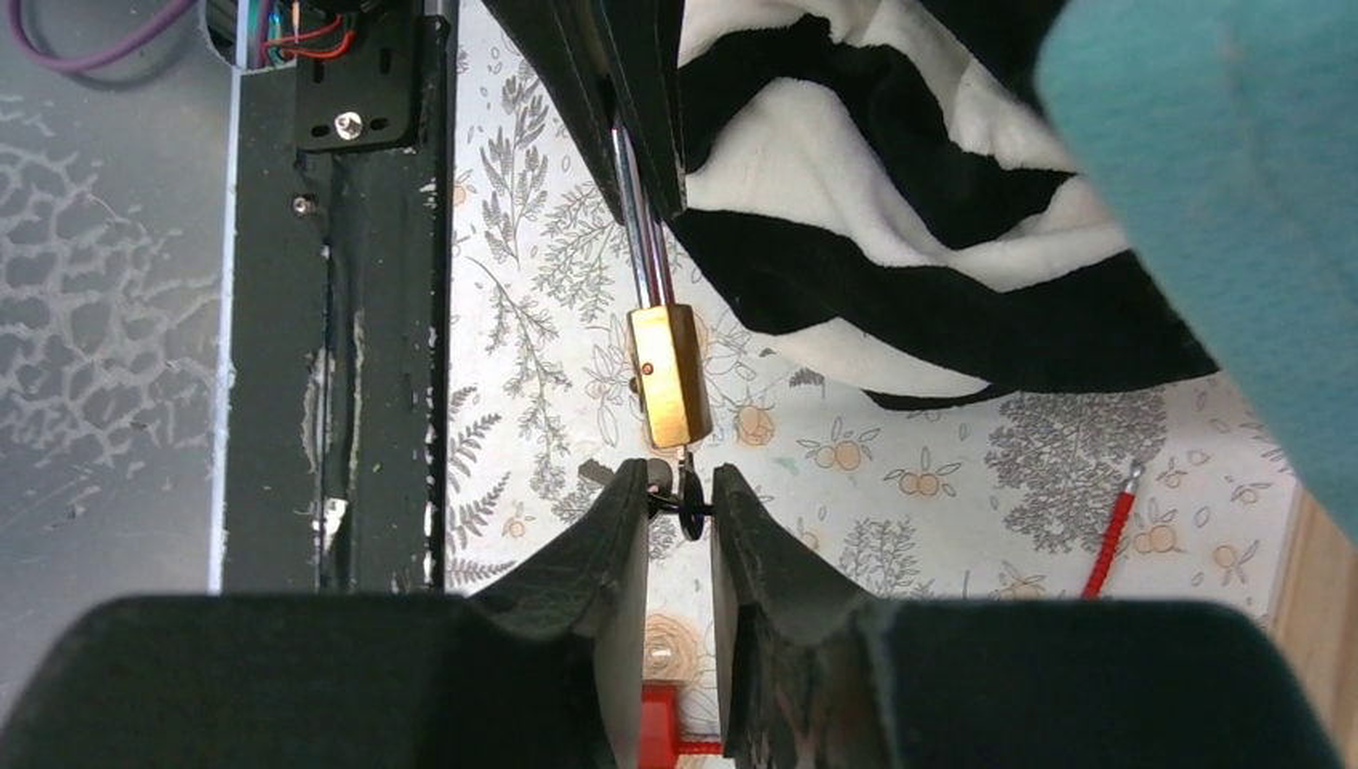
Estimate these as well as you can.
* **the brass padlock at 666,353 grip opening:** 1.3 cm
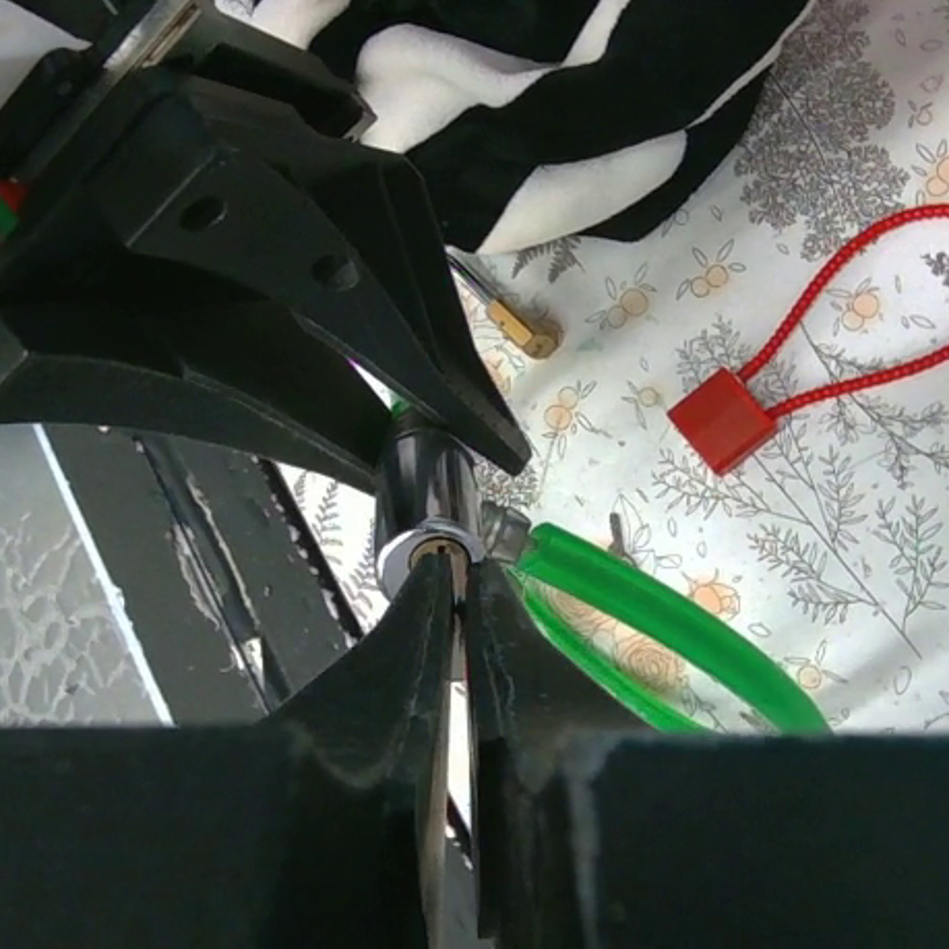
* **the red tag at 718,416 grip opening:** 3.0 cm
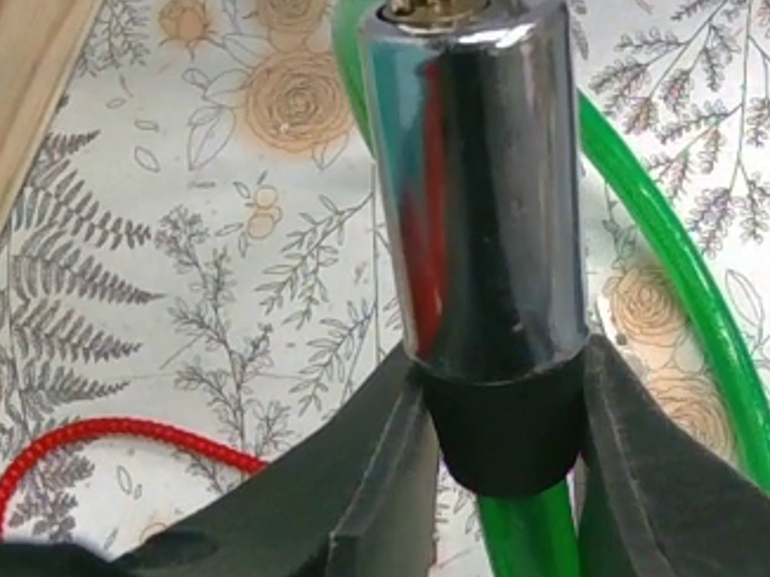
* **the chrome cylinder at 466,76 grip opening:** 2.0 cm
